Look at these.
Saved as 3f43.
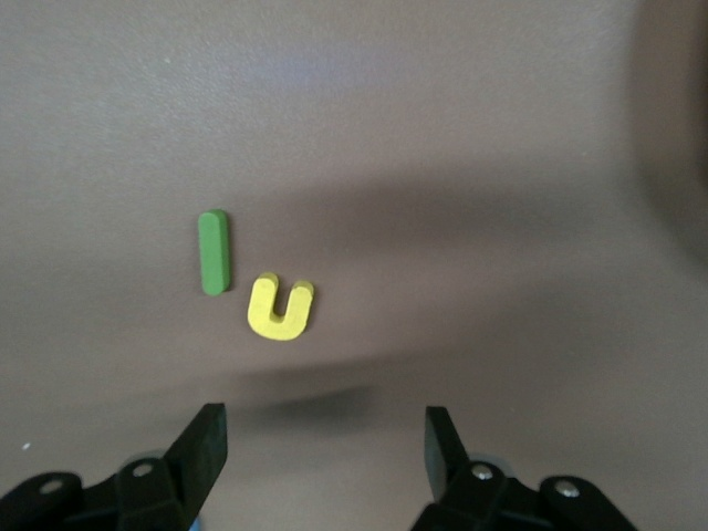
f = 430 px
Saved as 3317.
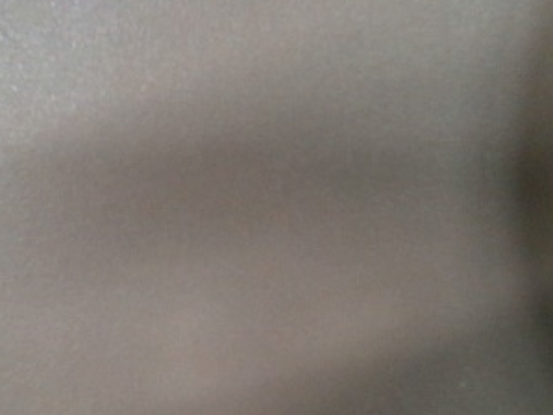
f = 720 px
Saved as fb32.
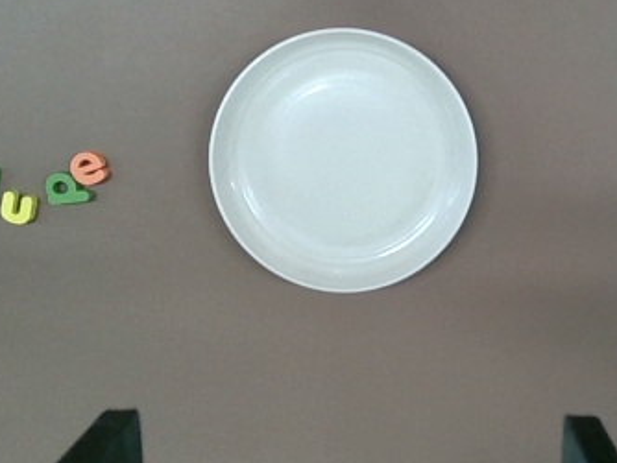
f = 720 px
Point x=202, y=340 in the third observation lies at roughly 60.6 cm from the camera.
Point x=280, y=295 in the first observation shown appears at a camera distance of 17.4 cm.
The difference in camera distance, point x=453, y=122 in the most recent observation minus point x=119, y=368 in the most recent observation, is -10.2 cm.
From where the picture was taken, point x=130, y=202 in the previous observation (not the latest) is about 13.9 cm away.
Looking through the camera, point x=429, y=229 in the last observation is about 54.4 cm away.
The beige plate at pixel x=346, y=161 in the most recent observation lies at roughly 54.9 cm from the camera.
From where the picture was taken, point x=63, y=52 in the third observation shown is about 56.0 cm away.
